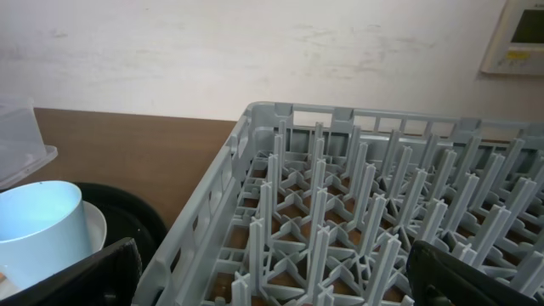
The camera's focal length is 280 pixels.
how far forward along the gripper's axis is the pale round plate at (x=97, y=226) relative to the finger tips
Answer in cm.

17cm.

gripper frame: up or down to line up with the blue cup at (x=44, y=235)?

Down.

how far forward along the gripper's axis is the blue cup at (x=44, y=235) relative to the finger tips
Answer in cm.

9cm.

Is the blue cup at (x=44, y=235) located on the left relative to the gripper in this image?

Yes.

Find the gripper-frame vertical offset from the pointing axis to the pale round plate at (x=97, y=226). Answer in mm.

132mm down.

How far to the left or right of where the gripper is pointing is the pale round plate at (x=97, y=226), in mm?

195mm to the left.

